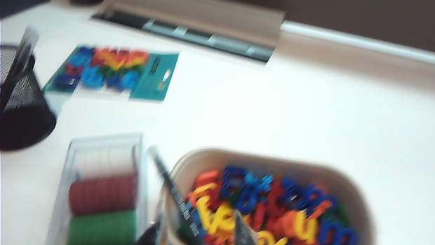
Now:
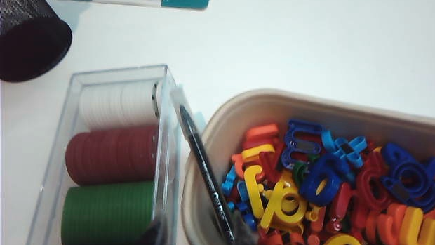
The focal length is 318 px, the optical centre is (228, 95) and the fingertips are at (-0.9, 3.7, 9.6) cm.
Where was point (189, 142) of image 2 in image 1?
[163, 177]
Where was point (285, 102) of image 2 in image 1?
[222, 156]
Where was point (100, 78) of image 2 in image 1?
[92, 143]
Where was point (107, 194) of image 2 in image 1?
[102, 219]
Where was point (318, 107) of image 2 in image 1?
[243, 157]
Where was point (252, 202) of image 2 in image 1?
[202, 221]
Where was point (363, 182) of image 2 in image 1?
[270, 199]
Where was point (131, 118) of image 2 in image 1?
[115, 170]
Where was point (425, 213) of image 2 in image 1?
[307, 216]
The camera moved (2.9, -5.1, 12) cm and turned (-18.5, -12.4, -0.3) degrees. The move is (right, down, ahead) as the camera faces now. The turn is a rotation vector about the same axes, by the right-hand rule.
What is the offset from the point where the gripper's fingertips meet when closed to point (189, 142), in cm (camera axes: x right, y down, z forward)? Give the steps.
Same point in image 1: (163, 177)
Lens distortion: small
With the camera's turn undone = (163, 177) rotated by (18.5, 12.4, 0.3) degrees = (234, 71)
Shift in y = 71 − 142 = -71 px
Pixels from centre = 71 − 95 = -24 px
Depth = (focal length × move down − pixels from centre × move ahead) ÷ shift = (318 × (-5.1) − (-24) × 12) ÷ (-71) = (-1621.8 − (-288)) ÷ (-71) = -1333.8 ÷ (-71) = 18.8 cm
Right of the camera = (x − centre x) × depth ÷ focal length = (189 − 228) × 18.8 ÷ 318 = -2.3 cm
Down from the camera = (y − centre y) × depth ÷ focal length = (142 − 95) × 18.8 ÷ 318 = 2.8 cm
From the fingertips = (right, down, depth) − fingertips = (-2.3, 2.8, 18.8) − (-0.9, 3.7, 9.6) = (-1.4, -0.9, 9.2) cm
Between the fingers? no
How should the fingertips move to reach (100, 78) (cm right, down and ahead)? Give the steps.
Same point in image 1: (92, 143)
Lens distortion: small
With the camera's turn undone = (92, 143) rotated by (18.5, 12.4, 0.3) degrees = (168, 39)
Shift in x = 168 − 100 = 68 px
Pixels from centre = 168 − 228 = -60 px
Depth = (focal length × move right − pixels from centre × move ahead) ÷ shift = (318 × 2.9 − (-60) × 12) ÷ 68 = (922.2 − (-720)) ÷ 68 = 1642.2 ÷ 68 = 24.2 cm
Right of the camera = (x − centre x) × depth ÷ focal length = (100 − 228) × 24.2 ÷ 318 = -9.7 cm
Down from the camera = (y − centre y) × depth ÷ focal length = (78 − 95) × 24.2 ÷ 318 = -1.3 cm
From the fingertips = (right, down, depth) − fingertips = (-9.7, -1.3, 24.2) − (-0.9, 3.7, 9.6) = (-8.8, -5.0, 14.6) cm
Between the fingers? no
